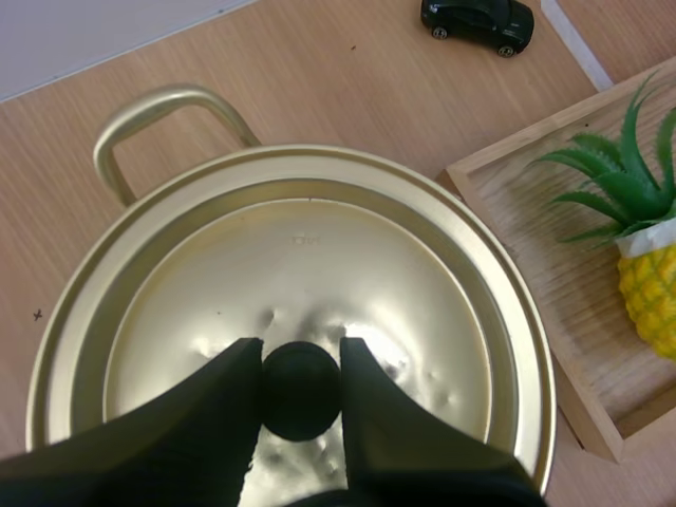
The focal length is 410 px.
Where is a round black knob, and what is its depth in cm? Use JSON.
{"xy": [301, 392], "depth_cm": 11.6}
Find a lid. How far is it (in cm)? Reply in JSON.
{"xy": [316, 254], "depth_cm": 15.0}
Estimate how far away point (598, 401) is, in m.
0.193
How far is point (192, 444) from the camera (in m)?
0.074
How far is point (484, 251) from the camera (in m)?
0.150
